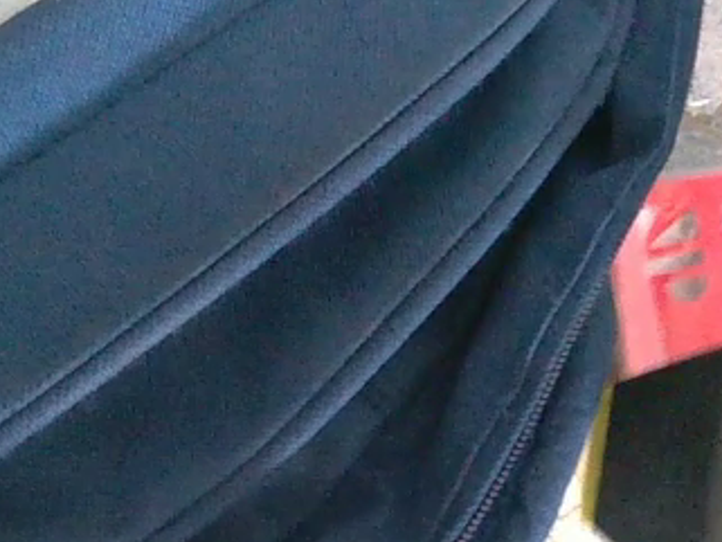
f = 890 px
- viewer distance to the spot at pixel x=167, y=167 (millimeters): 137
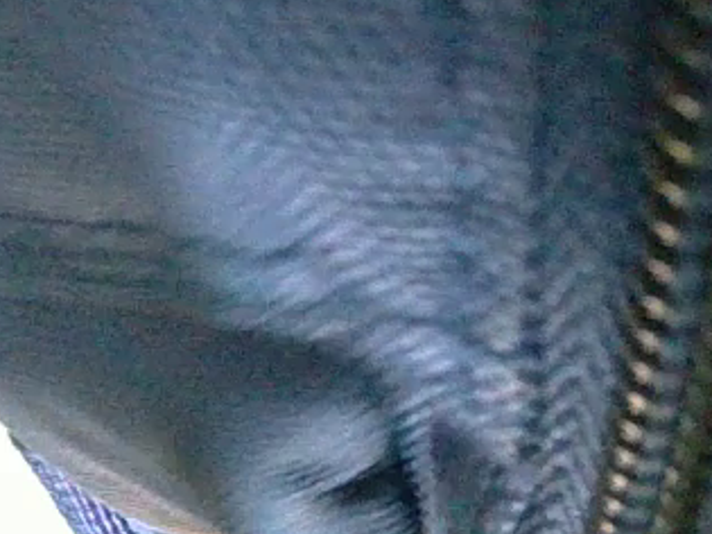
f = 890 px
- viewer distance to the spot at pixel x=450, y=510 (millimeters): 67
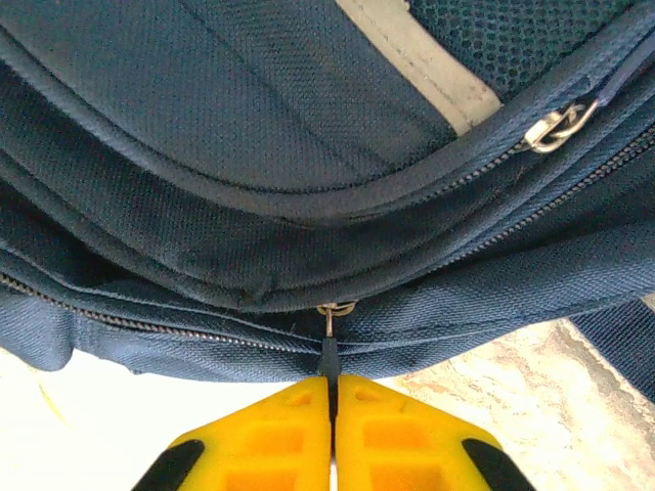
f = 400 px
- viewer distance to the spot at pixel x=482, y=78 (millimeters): 76
